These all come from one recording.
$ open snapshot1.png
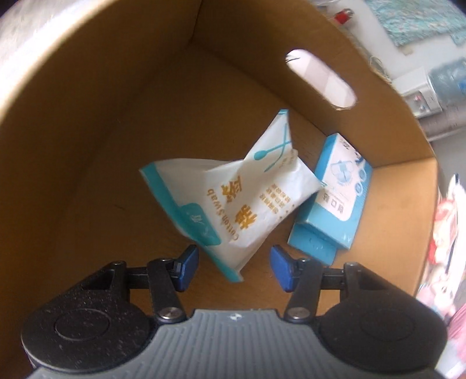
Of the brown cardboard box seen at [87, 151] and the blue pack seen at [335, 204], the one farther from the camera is the blue pack.
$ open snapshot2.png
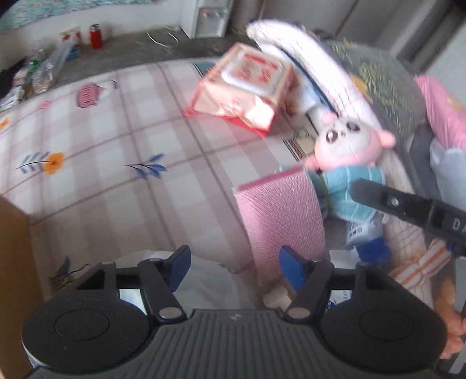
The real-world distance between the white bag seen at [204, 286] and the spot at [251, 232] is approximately 3 in.
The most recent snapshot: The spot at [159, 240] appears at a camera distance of 9 in.
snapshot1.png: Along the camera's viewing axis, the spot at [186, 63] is 7 in out.
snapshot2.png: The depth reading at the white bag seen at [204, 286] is 6 in.
